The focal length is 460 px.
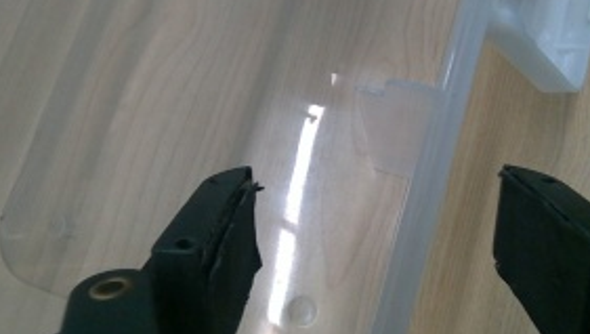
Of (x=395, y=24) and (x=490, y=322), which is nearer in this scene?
(x=490, y=322)

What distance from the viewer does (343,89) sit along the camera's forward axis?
0.200 m

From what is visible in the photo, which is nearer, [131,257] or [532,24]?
[532,24]

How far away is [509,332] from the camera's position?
168mm

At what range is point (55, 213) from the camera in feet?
0.712

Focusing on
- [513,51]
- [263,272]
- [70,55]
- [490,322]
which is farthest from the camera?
[70,55]

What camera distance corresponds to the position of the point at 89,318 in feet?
0.213

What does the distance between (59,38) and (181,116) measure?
8.0cm

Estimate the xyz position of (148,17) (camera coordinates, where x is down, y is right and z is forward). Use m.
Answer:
(-0.073, -0.071, 0.228)

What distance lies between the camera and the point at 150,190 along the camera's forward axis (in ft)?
0.687

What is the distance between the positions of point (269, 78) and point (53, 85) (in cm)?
10.9

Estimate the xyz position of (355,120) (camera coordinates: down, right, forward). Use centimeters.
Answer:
(-2.0, 2.7, 19.6)

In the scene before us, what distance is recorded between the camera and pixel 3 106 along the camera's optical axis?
23.5 centimetres

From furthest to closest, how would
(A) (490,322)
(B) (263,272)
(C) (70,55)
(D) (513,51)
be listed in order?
(C) (70,55)
(B) (263,272)
(A) (490,322)
(D) (513,51)

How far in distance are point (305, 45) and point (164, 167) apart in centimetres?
8.4

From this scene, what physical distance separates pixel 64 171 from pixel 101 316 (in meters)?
0.176

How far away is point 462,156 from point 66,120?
18.4 cm

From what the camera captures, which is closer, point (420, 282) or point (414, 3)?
point (420, 282)

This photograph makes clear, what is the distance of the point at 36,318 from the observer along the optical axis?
20.9 centimetres

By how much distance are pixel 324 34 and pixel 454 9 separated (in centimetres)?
5.9

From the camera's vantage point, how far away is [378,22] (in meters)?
0.203

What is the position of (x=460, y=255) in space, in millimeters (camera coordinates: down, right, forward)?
(35, 66, 177)

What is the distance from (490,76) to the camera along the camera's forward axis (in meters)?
0.187
